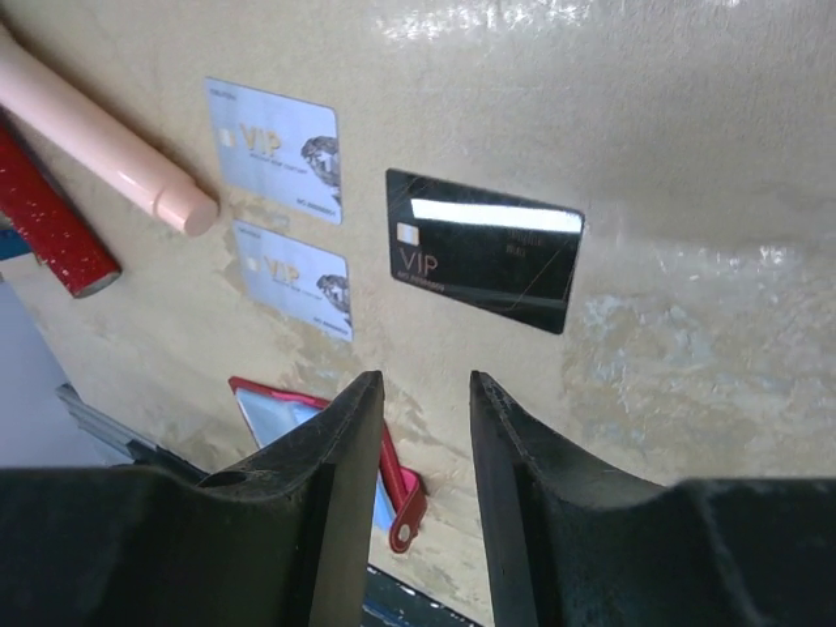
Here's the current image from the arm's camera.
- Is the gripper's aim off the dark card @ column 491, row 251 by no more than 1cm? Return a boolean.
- False
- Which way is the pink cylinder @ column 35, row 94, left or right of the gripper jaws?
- Left
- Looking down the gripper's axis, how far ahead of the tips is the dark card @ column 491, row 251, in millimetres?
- 70mm
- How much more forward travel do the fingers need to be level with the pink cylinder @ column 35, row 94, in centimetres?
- 19.9cm
